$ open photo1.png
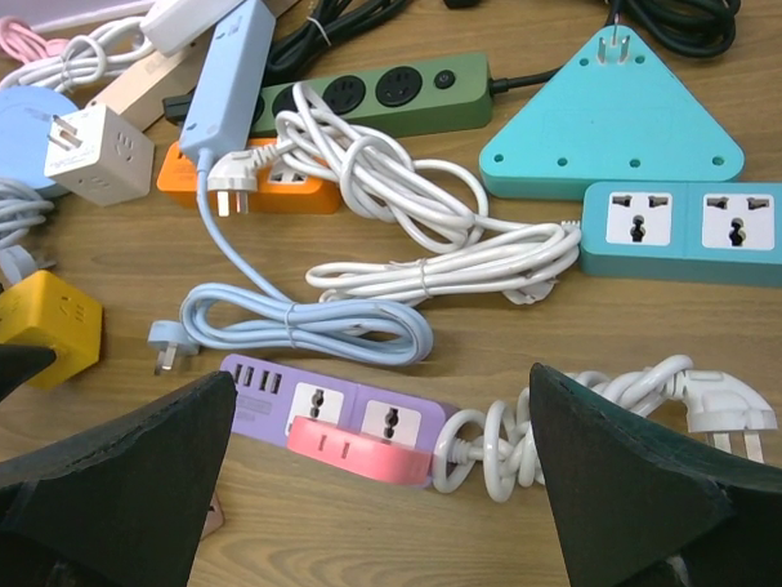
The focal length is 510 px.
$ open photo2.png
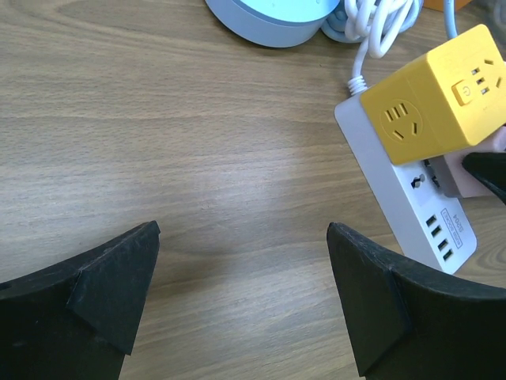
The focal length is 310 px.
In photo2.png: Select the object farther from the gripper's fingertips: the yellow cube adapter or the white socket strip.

the white socket strip

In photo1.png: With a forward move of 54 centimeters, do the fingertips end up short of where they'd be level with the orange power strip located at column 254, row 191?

no

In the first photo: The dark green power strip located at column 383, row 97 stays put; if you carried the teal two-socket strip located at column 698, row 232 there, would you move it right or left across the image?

left

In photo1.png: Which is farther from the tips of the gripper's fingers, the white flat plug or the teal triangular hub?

the teal triangular hub

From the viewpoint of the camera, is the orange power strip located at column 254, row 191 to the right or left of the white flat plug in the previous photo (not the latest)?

left

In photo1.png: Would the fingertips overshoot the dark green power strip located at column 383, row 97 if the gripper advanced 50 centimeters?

yes

